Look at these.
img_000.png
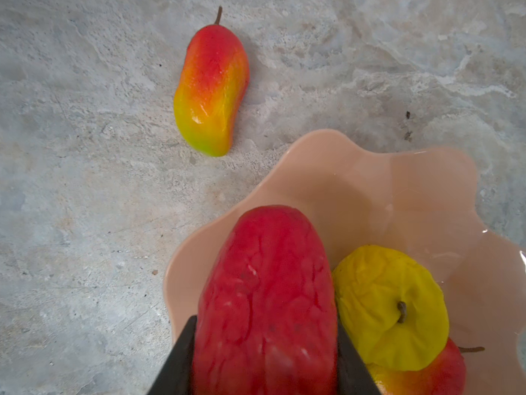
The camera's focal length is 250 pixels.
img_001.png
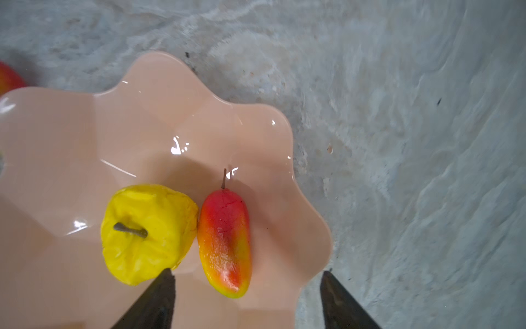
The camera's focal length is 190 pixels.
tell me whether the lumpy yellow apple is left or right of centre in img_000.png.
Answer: right
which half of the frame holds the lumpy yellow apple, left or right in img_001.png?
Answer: left
